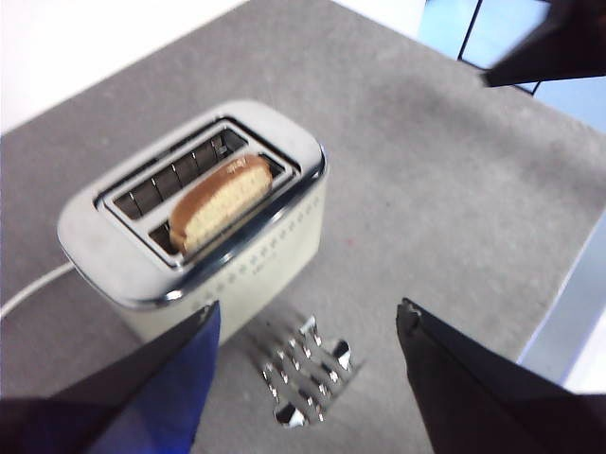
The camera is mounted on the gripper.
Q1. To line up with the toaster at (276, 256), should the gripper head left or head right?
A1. Left.

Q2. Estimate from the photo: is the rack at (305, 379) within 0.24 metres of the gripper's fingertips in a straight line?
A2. No.

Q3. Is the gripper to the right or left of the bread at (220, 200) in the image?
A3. Right.

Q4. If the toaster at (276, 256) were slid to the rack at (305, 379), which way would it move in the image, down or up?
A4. Down.

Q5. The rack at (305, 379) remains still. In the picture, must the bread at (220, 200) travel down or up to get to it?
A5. Down.

